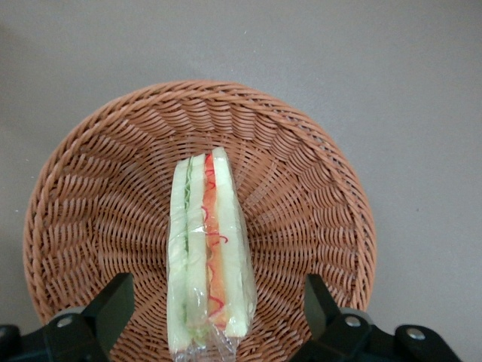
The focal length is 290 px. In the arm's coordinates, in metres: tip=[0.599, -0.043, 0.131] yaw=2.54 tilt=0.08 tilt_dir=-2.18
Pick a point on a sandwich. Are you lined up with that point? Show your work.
Sandwich: pixel (207, 250)
Where the gripper would land: (224, 263)
Offset right in the image ~ -0.011 m
Offset up in the image ~ 0.007 m
Image right, in the arm's axes = (cos(yaw), sin(yaw)) = (cos(2.54), sin(2.54)) = (-0.824, 0.566)
Image up, in the arm's axes = (-sin(yaw), cos(yaw)) = (-0.566, -0.824)
Move = offset right * image right + offset up * image up = -0.011 * (-0.824, 0.566) + 0.007 * (-0.566, -0.824) = (0.005, -0.012) m
New position = tip + move = (0.599, -0.043) + (0.005, -0.012) = (0.604, -0.055) m
Length of the move = sqrt(0.005**2 + (-0.012)**2) = 0.013 m
Lined up (within 0.02 m)? 0.013 < 0.02, so yes
